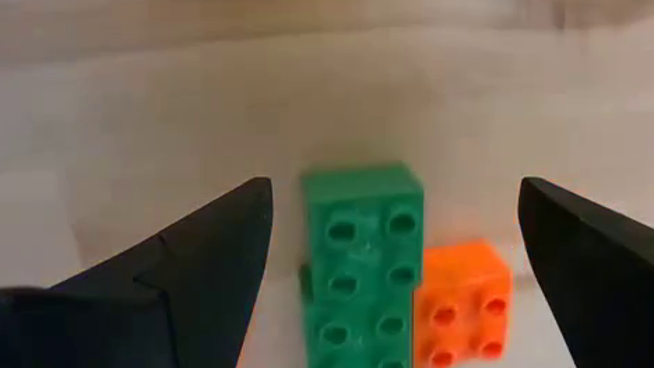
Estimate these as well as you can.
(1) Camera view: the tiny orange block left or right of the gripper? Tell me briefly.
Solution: I'd say right.
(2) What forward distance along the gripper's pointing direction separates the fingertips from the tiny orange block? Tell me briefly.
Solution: Roughly 1.4 cm ahead of the tips.
